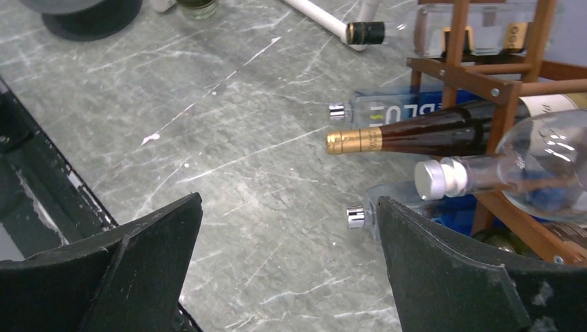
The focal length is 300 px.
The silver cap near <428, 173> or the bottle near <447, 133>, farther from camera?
bottle

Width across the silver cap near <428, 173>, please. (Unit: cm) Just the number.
2.4

